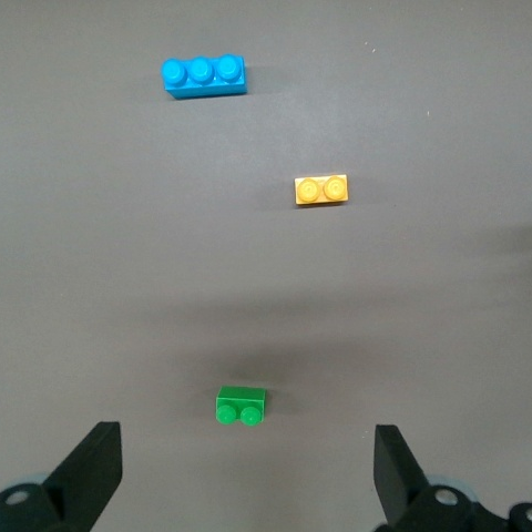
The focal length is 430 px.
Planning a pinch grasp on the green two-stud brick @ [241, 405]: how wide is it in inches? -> 2
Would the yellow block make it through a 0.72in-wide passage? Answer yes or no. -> no
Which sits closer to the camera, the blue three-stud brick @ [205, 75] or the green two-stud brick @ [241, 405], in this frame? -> blue three-stud brick
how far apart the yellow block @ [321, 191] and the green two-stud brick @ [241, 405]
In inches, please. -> 12
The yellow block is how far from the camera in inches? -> 20
